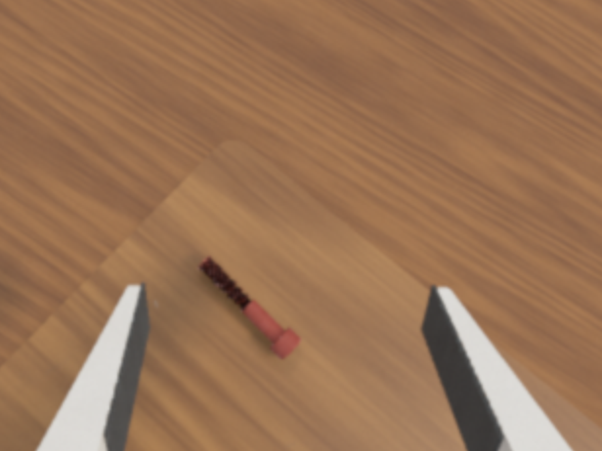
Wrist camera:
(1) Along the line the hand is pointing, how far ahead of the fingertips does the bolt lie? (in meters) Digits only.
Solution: 0.034
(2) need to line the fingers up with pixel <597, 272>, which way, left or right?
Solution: right
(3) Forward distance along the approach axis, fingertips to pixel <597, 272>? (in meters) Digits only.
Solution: 0.065
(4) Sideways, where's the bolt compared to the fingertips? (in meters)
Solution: 0.007 left
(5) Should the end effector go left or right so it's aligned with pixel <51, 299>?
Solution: left
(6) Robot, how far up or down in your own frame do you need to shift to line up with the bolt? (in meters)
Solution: 0.033 down
